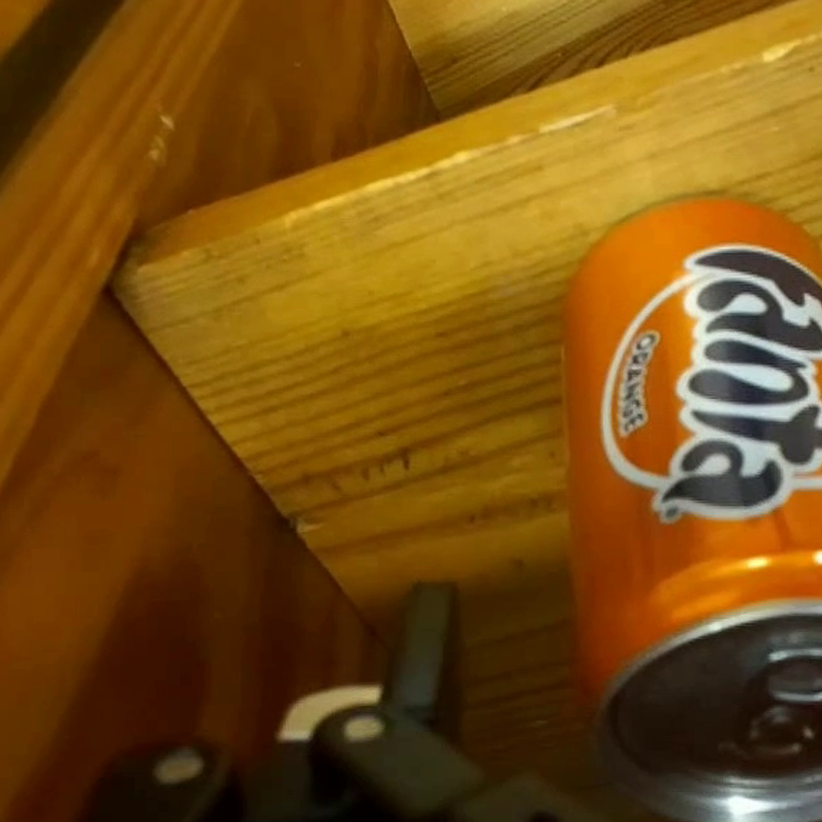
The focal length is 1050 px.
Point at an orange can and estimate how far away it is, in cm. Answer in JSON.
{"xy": [772, 619], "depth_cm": 13.8}
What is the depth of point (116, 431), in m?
0.184
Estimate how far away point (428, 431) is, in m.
0.239
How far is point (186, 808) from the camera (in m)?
0.102
